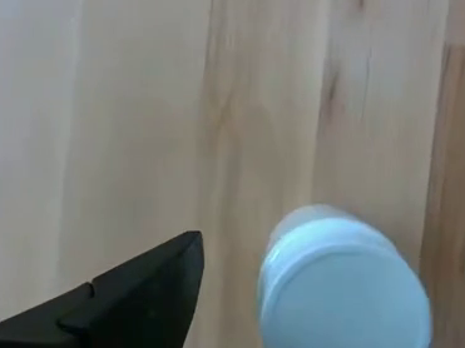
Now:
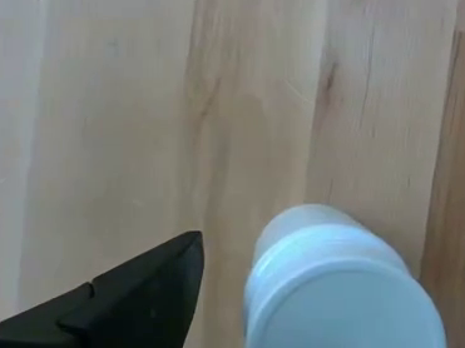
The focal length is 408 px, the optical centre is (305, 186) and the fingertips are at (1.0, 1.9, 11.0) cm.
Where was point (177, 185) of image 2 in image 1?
[195, 187]
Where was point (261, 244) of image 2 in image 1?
[272, 239]
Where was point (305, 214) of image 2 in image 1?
[311, 212]
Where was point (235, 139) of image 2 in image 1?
[246, 145]
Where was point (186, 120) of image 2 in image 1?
[203, 128]
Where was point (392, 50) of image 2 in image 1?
[388, 62]
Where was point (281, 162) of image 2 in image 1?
[289, 165]
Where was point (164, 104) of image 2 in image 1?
[184, 114]
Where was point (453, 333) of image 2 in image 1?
[443, 318]
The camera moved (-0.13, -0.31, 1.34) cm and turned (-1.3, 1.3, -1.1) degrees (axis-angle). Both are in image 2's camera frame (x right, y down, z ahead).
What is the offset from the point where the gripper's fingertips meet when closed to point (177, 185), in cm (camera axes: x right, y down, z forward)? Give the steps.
Match in image 1: (195, 187)
Lens distortion: small
Corrected for the turn = (195, 187) rotated by (1.3, -1.3, 1.1) degrees = (185, 176)
Shift in y = 176 − 185 = -9 px, too small to triangulate
Depth by eye ≈ 13.5 cm
Right of the camera = (x − centre x) × depth / focal length = (177 − 305) × 13.5 / 408 = -4.2 cm
Down from the camera = (y − centre y) × depth / focal length = (185 − 186) × 13.5 / 408 = 0.0 cm
From the fingertips = (right, down, depth) − fingertips = (-4.2, 0.0, 13.5) − (1.0, 1.9, 11.0) = (-5.2, -1.9, 2.5) cm
Between the fingers? no
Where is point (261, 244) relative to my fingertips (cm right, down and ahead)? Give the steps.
Match in image 1: (272, 239)
Lens distortion: small
Corrected for the turn = (272, 239) rotated by (1.3, -1.3, 1.1) degrees = (262, 229)
Shift in y = 229 − 244 = -15 px
Pixels from centre = 229 − 186 = 43 px
Depth = (focal length × move down − pixels from centre × move ahead) / shift = (408 × (-0.31) − 43 × 1.34) / (-15) = (-126.48 − 57.62) / (-15) = -184.1 / (-15) = 12.3 cm
Right of the camera = (x − centre x) × depth / focal length = (261 − 305) × 12.3 / 408 = -1.3 cm
Down from the camera = (y − centre y) × depth / focal length = (244 − 186) × 12.3 / 408 = 1.7 cm
From the fingertips = (right, down, depth) − fingertips = (-1.3, 1.7, 12.3) − (1.0, 1.9, 11.0) = (-2.3, -0.2, 1.3) cm
Between the fingers? maybe
